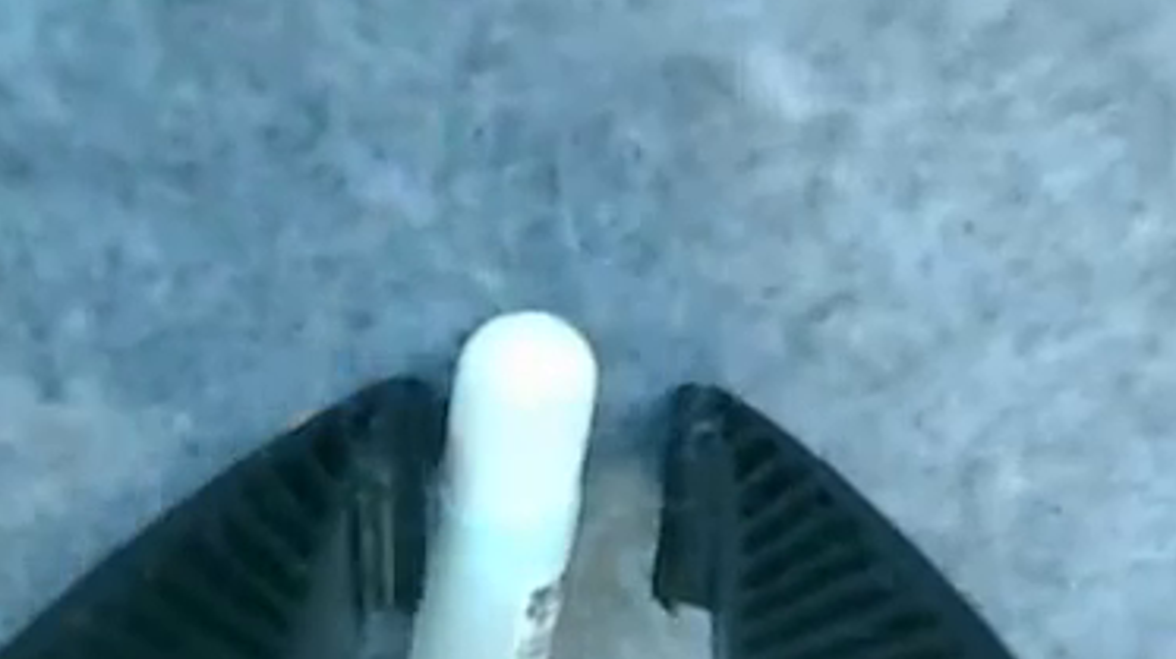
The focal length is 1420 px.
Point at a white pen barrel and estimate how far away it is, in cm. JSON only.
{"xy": [496, 600], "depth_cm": 11.5}
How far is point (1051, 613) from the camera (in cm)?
12.9
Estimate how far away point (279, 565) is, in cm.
10.0
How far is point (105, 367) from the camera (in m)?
0.119
